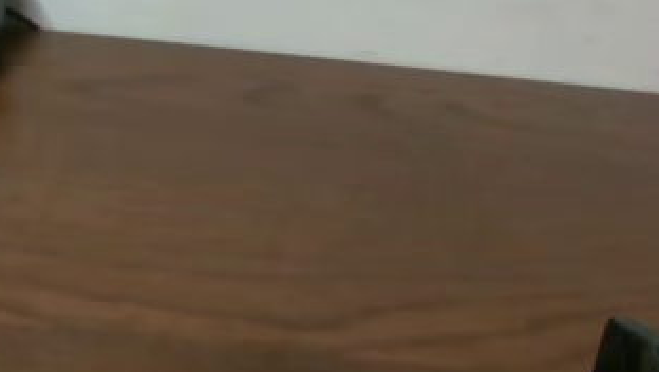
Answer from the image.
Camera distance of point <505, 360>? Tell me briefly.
0.337 metres, roughly.

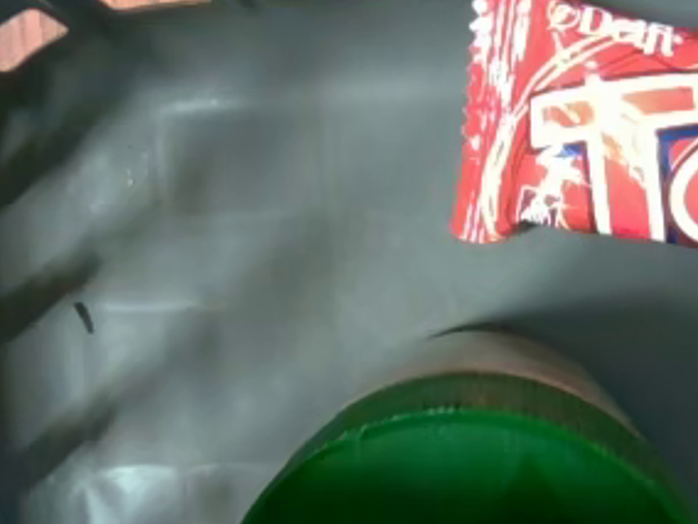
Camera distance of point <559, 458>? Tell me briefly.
0.089 metres, roughly.

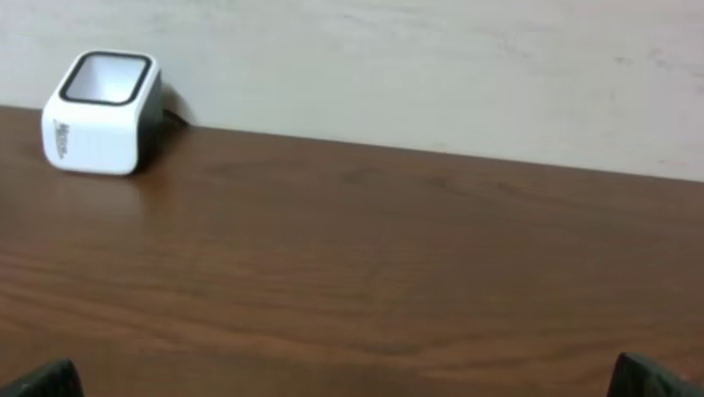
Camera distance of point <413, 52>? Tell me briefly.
0.554 metres, roughly.

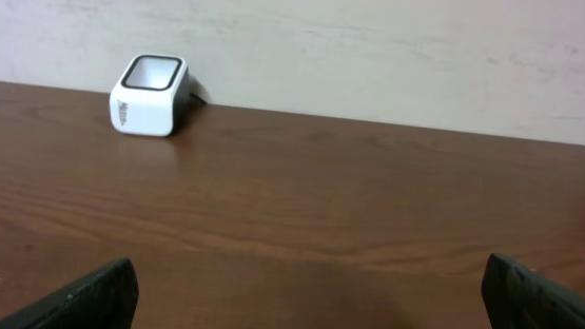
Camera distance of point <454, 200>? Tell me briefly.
0.405 metres, roughly.

